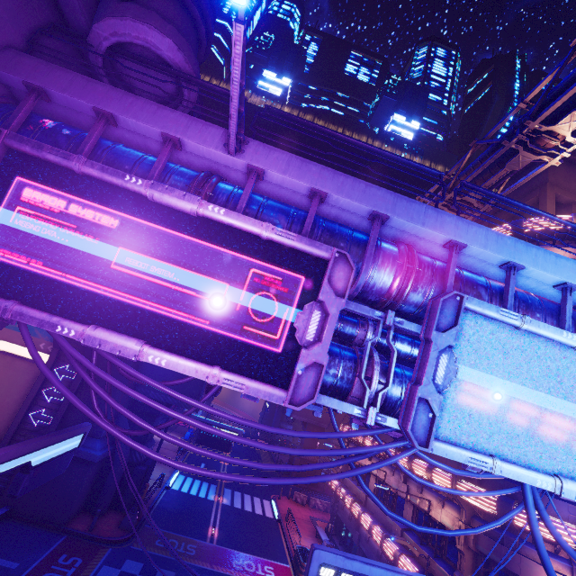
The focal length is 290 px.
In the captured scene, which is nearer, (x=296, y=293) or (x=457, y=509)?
(x=296, y=293)

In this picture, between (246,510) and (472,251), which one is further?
(246,510)

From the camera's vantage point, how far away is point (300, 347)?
5.42 meters

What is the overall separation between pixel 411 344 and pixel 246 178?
19.9ft

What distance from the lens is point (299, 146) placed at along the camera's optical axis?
78.4 meters

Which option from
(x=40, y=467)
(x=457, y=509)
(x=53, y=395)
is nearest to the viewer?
(x=40, y=467)

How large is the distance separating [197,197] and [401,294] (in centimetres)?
488

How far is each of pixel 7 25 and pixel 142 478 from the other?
24681 mm

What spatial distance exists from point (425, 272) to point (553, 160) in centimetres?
1214

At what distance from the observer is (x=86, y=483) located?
17797 millimetres

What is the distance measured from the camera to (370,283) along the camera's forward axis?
666 cm

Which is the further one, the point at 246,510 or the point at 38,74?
the point at 246,510

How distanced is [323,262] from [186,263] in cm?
261

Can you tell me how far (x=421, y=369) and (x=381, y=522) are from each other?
19.7m

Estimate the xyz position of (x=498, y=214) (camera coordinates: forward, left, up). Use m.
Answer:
(20.16, -14.71, 5.13)

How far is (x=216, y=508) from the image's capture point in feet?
81.7

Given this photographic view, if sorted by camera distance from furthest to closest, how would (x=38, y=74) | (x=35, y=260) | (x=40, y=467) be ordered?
(x=40, y=467), (x=38, y=74), (x=35, y=260)

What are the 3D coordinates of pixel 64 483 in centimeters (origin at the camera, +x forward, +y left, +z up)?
(1714, 1331, -1165)

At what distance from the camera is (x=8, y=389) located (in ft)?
61.5

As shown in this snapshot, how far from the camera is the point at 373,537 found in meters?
18.1

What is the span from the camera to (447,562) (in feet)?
46.1

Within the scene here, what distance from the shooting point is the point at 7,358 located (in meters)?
19.1

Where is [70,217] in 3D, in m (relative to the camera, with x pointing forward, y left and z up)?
(5.27, 3.98, 1.29)
